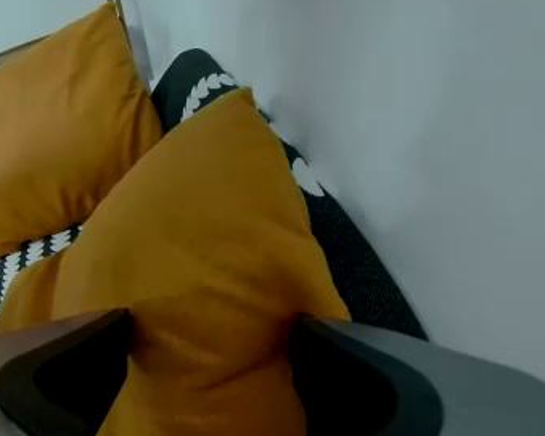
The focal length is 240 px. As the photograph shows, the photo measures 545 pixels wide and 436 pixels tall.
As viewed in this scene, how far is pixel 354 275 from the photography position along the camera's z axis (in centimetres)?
16.6

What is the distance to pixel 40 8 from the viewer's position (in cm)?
47.3

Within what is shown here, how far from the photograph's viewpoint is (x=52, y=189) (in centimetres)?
32.4

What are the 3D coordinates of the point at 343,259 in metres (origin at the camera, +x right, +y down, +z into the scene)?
(0.050, 0.029, 0.172)

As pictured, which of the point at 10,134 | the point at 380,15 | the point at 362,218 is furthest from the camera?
the point at 10,134

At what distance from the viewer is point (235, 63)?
289 mm

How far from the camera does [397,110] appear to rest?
133mm

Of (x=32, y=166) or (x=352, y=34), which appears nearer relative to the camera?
(x=352, y=34)

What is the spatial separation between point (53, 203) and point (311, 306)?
0.49 meters

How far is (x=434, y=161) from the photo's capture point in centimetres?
12.4

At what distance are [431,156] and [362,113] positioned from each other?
2.13 inches

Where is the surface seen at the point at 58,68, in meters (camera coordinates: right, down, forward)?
(-0.361, -0.268, 0.275)

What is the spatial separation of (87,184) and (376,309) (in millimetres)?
467

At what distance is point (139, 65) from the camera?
81.2 cm

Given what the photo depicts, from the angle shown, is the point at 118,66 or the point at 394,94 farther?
the point at 118,66

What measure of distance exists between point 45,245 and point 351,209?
56.0cm

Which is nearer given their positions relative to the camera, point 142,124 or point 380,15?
point 380,15

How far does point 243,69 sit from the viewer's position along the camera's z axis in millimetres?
277

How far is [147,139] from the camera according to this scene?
1.278 feet

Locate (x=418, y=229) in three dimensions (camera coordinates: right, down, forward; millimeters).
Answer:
(89, 7, 144)

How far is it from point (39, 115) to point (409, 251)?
0.53 meters

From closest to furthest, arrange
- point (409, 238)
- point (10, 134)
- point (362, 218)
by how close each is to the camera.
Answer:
1. point (409, 238)
2. point (362, 218)
3. point (10, 134)
